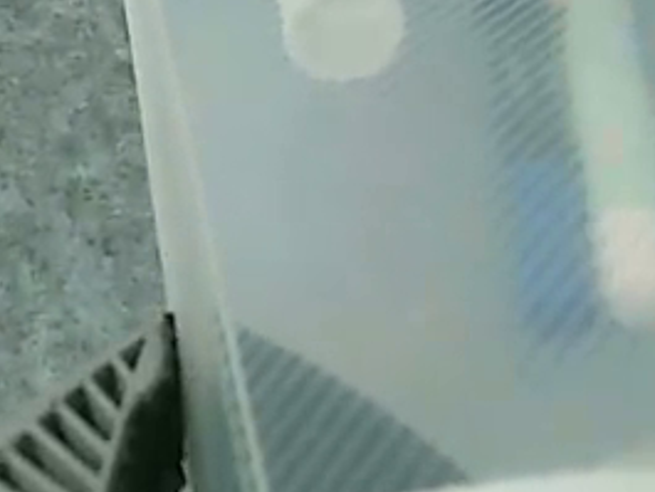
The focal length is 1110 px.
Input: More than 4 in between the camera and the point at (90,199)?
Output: Yep
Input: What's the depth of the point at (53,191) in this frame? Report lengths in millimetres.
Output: 240 mm
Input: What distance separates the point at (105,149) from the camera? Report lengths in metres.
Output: 0.241 m
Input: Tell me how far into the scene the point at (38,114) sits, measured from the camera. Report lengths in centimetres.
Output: 24.1 cm
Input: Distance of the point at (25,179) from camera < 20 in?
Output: Yep
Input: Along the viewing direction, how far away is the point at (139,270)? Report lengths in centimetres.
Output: 24.0 cm
